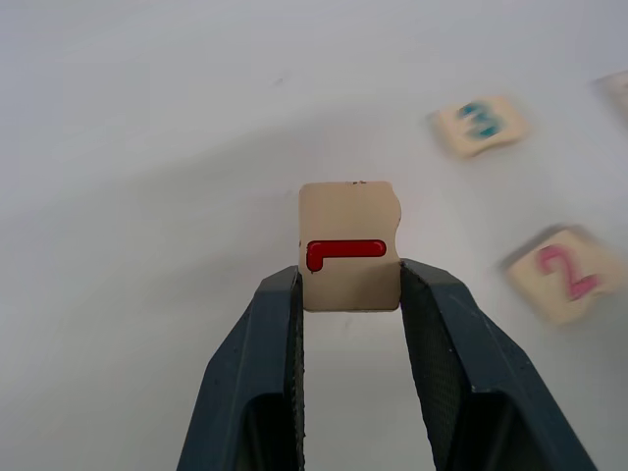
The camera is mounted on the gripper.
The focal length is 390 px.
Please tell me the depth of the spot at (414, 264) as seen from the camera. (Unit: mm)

97 millimeters

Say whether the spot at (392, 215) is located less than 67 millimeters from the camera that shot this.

no

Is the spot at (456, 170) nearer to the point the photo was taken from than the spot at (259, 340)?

no

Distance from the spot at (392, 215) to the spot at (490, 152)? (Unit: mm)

95 millimeters

